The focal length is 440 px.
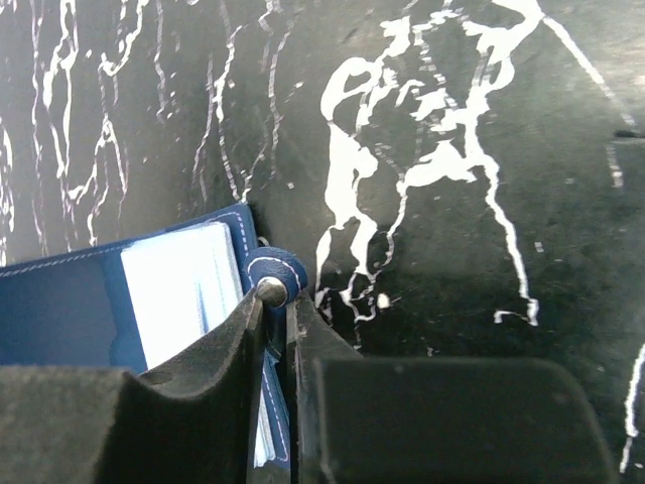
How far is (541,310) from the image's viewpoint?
112 mm

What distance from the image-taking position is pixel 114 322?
187 mm

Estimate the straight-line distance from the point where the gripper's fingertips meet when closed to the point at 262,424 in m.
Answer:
0.052

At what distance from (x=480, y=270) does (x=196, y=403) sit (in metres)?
0.090

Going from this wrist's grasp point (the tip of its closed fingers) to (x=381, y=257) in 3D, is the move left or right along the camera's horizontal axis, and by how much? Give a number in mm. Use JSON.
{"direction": "right", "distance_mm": 34}

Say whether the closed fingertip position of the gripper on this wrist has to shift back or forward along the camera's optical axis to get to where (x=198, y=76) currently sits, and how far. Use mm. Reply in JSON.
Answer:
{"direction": "forward", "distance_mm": 25}

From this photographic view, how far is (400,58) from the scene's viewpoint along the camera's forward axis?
12.3 cm

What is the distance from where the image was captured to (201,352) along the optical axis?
0.088 metres

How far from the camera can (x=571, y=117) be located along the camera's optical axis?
0.102m

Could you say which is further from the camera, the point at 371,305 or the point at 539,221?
the point at 371,305

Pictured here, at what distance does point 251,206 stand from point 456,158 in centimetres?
8.0

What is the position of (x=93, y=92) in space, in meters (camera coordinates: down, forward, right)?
(-0.079, 0.224, -0.121)

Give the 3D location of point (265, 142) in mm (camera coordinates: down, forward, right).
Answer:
(-36, 158, -21)

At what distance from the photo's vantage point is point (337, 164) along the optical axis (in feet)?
0.463

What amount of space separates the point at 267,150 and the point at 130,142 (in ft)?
0.302

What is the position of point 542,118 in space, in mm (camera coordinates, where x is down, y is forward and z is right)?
(-29, 105, 52)

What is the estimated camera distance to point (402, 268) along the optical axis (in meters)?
0.134

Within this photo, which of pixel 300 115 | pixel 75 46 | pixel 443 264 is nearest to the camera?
pixel 443 264

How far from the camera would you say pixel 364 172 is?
5.36 inches

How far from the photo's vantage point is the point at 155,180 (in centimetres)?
20.3

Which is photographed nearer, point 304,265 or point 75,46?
point 304,265

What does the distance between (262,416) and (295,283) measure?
5.7 centimetres

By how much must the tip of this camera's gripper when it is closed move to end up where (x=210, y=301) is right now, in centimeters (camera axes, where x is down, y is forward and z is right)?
(0.4, 1.8, -2.7)

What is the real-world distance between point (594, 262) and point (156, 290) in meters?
0.150

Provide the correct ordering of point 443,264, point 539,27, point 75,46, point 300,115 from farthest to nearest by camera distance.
point 75,46
point 300,115
point 443,264
point 539,27

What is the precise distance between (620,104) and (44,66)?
28.8cm
